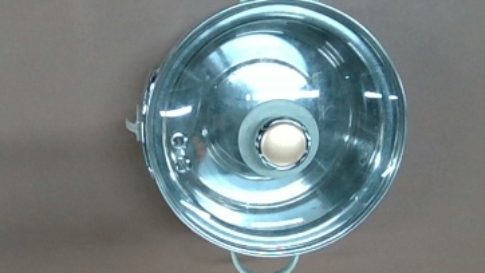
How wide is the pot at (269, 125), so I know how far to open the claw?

about 24.4 cm

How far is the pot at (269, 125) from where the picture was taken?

about 43.6 cm

